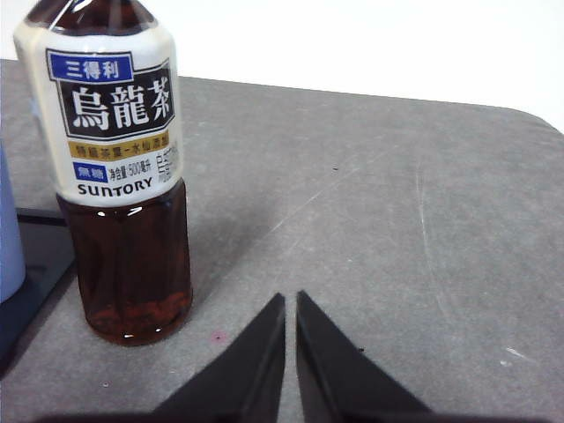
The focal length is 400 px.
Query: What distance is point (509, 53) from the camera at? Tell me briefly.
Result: The depth of point (509, 53) is 0.630 m.
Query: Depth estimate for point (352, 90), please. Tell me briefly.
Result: In camera coordinates, point (352, 90) has a depth of 0.675 m.
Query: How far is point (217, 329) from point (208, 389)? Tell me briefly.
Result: Going straight from point (217, 329) to point (208, 389) covers 0.189 m.
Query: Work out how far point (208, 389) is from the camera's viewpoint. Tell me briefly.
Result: The distance between the lens and point (208, 389) is 0.072 m.
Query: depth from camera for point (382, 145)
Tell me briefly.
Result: The distance from the camera to point (382, 145) is 0.514 m.
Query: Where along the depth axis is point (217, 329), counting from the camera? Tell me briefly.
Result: Point (217, 329) appears at a camera distance of 0.253 m.
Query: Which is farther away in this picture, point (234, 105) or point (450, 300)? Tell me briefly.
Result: Of point (234, 105) and point (450, 300), the one farther from the camera is point (234, 105).
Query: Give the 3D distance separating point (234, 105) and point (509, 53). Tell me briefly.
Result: Measured point to point, point (234, 105) and point (509, 53) are 0.441 m apart.
